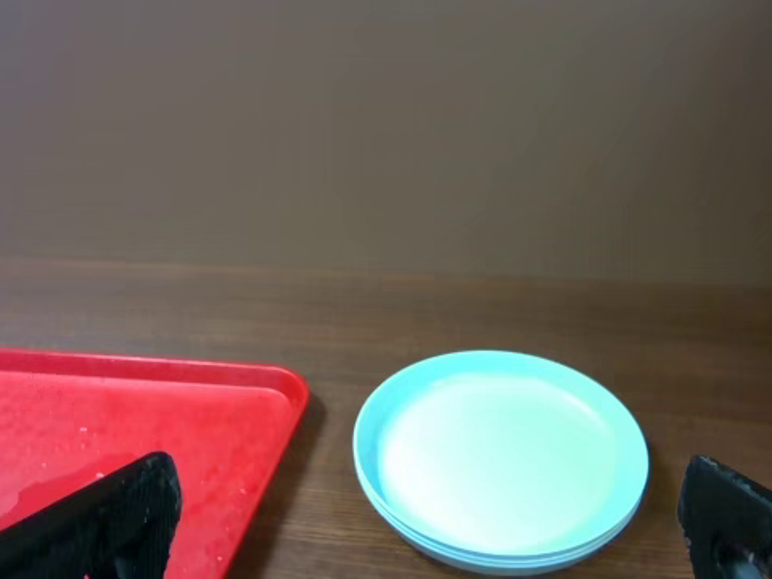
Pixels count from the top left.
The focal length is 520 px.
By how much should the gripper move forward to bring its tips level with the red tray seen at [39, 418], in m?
about 0.232 m
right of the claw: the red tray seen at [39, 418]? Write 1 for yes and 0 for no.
0
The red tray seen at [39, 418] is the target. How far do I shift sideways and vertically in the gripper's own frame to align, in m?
left by 0.289 m; down by 0.175 m
